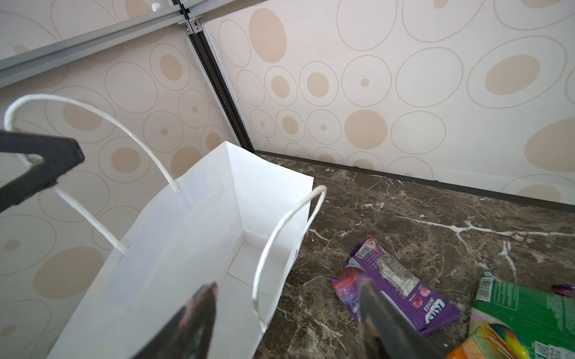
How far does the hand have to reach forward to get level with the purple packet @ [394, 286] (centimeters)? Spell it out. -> fourteen centimetres
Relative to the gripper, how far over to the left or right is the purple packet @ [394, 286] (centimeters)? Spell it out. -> right seventeen centimetres
